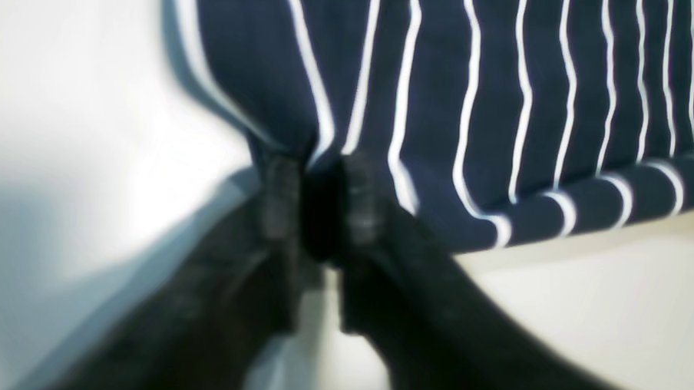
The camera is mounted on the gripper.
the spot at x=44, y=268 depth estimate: 9cm
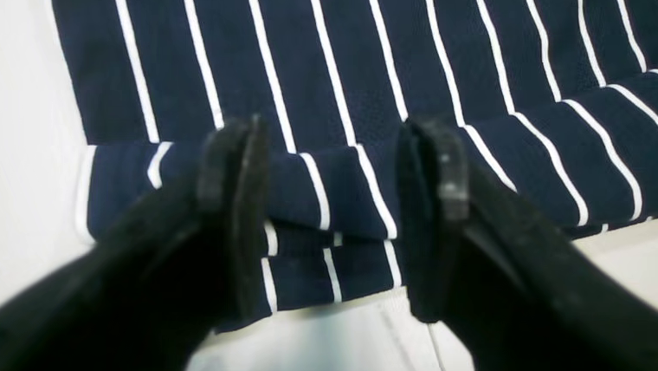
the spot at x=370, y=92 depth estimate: 22cm
